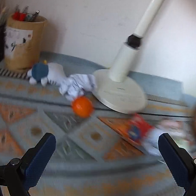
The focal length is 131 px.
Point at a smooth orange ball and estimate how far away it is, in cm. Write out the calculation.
Location: (82, 106)
Endpoints: (78, 97), (87, 118)
Size in pixels = √((87 − 78)² + (118 − 97)²) = 23 px
Actual size ≈ 4.0 cm
Depth = focal length × actual size / size in pixels = 131 × 4.0 / 23 = 22.8 cm
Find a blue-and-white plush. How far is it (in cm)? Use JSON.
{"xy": [44, 74], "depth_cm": 23.5}
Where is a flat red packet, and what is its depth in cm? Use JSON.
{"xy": [135, 127], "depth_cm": 22.9}
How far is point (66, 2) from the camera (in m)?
0.247
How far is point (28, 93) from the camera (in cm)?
22.1
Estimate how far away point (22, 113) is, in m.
0.186
